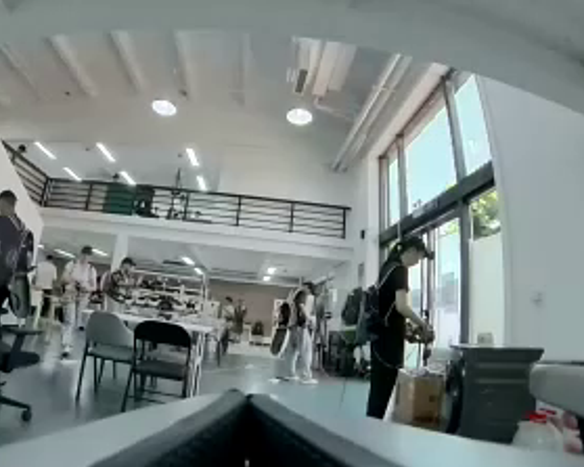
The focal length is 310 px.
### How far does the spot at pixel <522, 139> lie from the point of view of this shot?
254.5 cm

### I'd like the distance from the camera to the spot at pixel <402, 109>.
513.6 cm

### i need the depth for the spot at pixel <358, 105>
617.7 cm

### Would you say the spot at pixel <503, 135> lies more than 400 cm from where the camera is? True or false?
false

